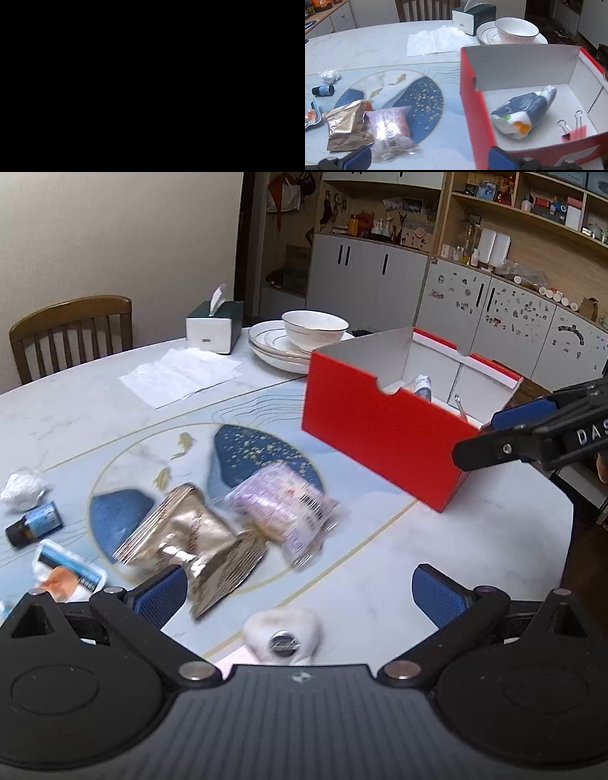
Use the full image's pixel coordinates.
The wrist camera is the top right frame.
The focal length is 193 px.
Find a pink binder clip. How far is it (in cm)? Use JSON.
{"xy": [574, 133], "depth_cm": 26.6}
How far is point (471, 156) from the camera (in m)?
0.295
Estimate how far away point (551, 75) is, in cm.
36.9
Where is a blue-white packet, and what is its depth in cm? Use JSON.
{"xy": [525, 115], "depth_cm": 26.2}
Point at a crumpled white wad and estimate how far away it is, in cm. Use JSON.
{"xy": [329, 75], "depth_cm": 45.5}
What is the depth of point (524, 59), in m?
0.341
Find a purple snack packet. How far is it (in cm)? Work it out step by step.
Pixel: (391, 131)
Opposite edges: (387, 108), (395, 155)
Size in the image = √((395 − 387)² + (155 − 108)²) = 48 px
True size ≈ 8.0 cm
Distance from the camera = focal length × true size / size in the image = 193 × 8.0 / 48 = 32.2 cm
